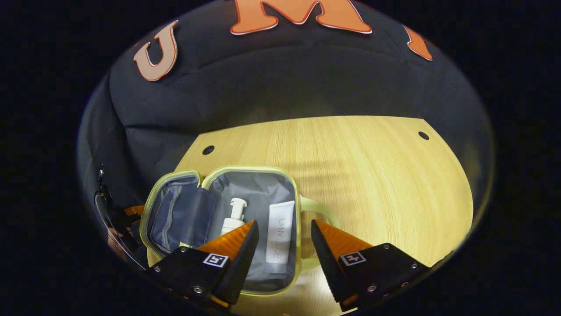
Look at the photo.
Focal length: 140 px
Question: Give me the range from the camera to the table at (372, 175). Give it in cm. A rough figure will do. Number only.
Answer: 29

